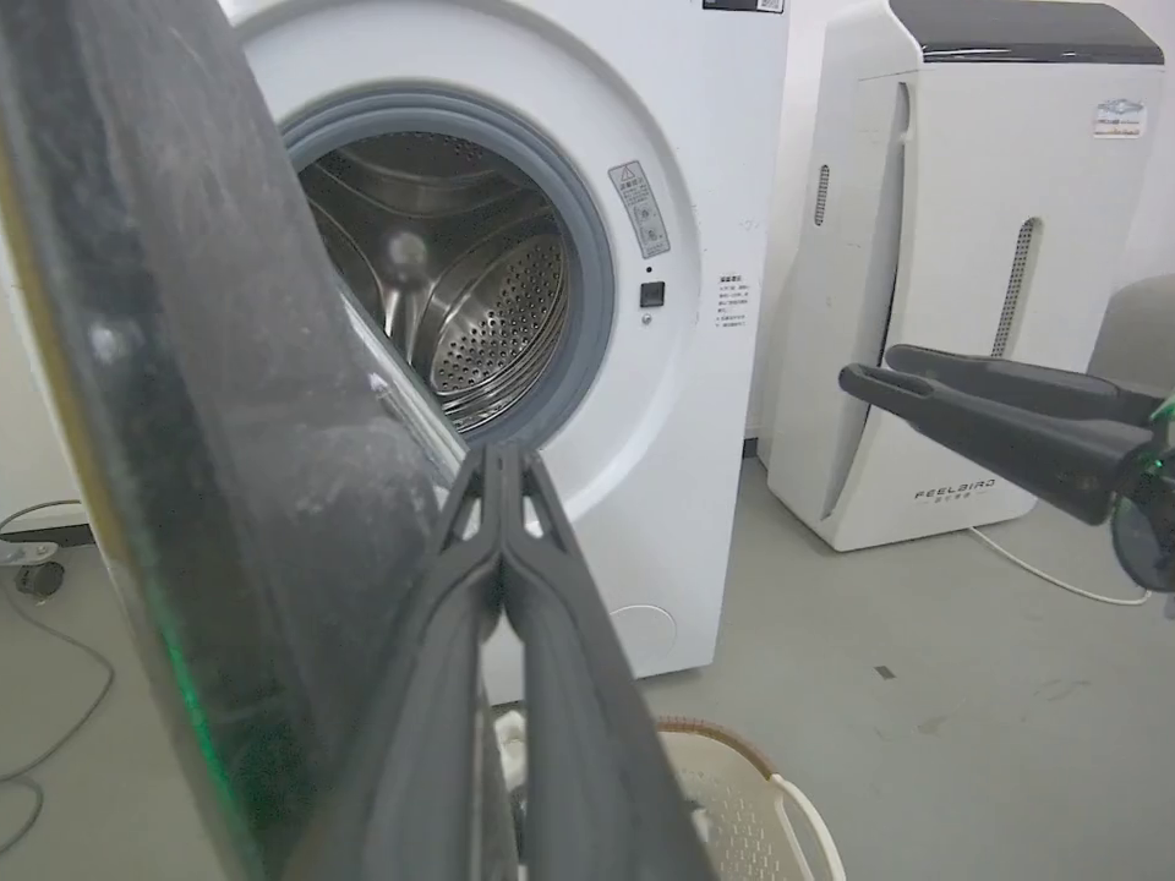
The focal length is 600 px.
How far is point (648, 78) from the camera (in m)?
0.439
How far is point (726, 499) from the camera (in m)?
0.614
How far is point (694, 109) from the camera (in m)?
0.454
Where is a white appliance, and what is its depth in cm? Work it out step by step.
Location: (961, 305)
Edge pixels: (798, 249), (1107, 301)
Apparent size = sqrt((1107 - 798)**2 + (301 - 249)**2) = 313 px
Real size ~ 41.8 cm
Depth = focal length * real size / apparent size = 600 * 41.8 / 313 = 80.1 cm
